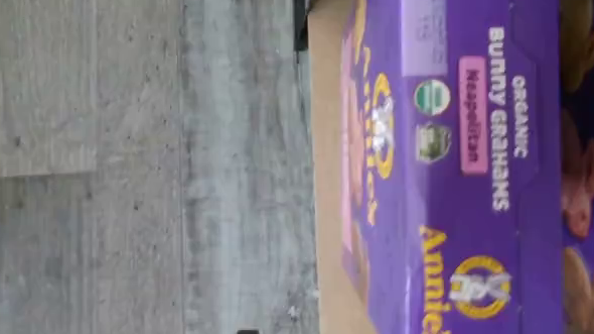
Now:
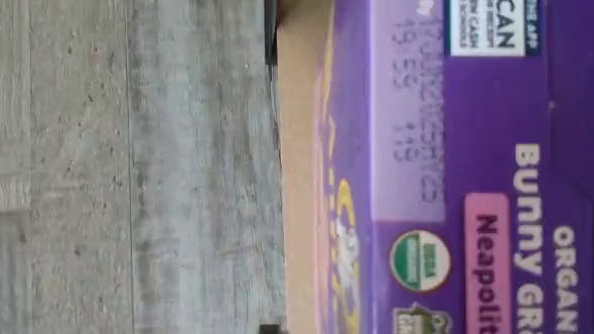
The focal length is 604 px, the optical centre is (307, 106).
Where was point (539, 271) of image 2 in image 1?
[503, 102]
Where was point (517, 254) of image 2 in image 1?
[491, 93]
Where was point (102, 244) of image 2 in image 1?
[156, 201]
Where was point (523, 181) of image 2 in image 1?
[494, 49]
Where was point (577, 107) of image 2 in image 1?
[527, 6]
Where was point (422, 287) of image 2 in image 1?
[433, 112]
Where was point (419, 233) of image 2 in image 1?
[431, 81]
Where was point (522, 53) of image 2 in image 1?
out of view
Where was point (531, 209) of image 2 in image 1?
[499, 66]
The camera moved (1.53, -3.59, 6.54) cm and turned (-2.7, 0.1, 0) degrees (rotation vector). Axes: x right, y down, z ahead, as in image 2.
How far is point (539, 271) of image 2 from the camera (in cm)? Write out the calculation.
In image 1: (503, 102)
Lens distortion: small
Corrected for the turn = (503, 102) rotated by (2.7, -0.1, 0) degrees = (502, 74)
Shift in y = 74 - 271 = -197 px
Pixels from centre = 74 - 106 = -32 px
Depth = (focal length * move down - pixels from centre * move ahead) / shift = (604 * (-3.59) - (-32) * 6.54) / (-197) = (-2168.36 - (-209.28)) / (-197) = -1959.08 / (-197) = 9.9 cm
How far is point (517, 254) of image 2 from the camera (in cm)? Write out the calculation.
In image 1: (491, 93)
Lens distortion: small
Corrected for the turn = (491, 93) rotated by (2.7, -0.1, 0) degrees = (490, 64)
Shift in y = 64 - 254 = -190 px
Pixels from centre = 64 - 106 = -42 px
Depth = (focal length * move down - pixels from centre * move ahead) / shift = (604 * (-3.59) - (-42) * 6.54) / (-190) = (-2168.36 - (-274.68)) / (-190) = -1893.68 / (-190) = 10.0 cm
